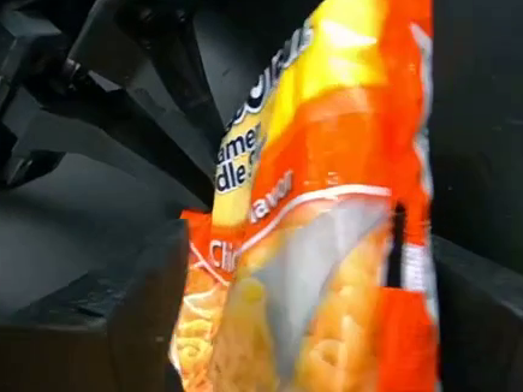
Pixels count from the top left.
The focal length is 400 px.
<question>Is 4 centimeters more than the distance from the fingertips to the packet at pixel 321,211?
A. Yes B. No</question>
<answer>A.</answer>
